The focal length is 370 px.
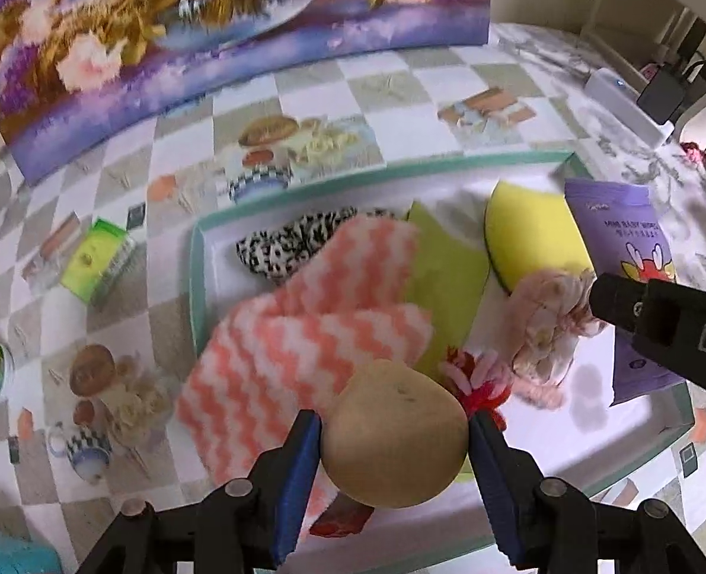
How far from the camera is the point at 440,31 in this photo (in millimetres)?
335

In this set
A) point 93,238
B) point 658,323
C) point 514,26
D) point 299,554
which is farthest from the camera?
point 514,26

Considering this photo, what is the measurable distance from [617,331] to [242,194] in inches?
10.26

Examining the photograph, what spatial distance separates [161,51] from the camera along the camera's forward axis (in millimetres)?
279

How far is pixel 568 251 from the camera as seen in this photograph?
0.203m

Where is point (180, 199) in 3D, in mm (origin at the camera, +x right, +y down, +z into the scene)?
(-144, -75, 273)

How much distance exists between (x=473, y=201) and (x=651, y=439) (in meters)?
0.221

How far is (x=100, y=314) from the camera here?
238mm

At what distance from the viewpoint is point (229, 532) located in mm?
59

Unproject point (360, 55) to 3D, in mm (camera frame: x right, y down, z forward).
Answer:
(2, -255, 342)

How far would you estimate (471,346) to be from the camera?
0.208 metres

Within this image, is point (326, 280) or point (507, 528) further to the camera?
point (326, 280)

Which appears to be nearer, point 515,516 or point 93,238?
point 515,516

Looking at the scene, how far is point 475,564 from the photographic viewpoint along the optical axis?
159mm

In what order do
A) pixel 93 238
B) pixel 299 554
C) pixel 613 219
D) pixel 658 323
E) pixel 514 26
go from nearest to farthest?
1. pixel 658 323
2. pixel 613 219
3. pixel 299 554
4. pixel 93 238
5. pixel 514 26

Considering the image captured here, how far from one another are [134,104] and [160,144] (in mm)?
78

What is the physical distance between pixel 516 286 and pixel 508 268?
12mm

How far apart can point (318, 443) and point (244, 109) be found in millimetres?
315

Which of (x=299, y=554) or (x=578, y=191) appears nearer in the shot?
(x=578, y=191)

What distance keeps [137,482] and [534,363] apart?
26.4cm

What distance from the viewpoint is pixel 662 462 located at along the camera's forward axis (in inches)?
6.60

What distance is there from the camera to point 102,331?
23.2 centimetres

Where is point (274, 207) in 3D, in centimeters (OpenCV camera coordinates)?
(-5.3, -5.4, 23.7)
